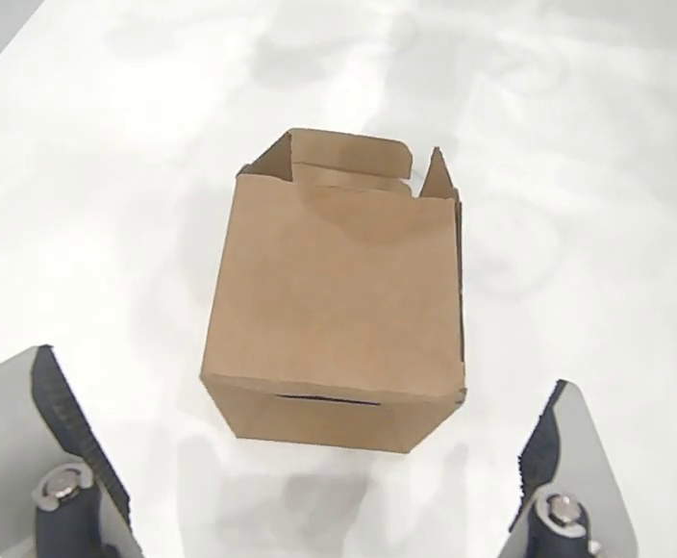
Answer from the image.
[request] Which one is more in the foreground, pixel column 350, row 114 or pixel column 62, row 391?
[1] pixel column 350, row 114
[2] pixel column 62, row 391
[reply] 2
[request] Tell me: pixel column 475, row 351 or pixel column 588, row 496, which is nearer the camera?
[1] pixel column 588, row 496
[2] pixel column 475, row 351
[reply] 1
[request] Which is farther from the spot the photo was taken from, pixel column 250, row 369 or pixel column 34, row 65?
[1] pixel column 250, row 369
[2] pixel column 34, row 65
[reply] 2
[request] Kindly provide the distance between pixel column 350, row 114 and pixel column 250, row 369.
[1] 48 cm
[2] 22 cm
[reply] 2
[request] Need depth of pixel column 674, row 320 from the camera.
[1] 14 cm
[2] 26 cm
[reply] 2
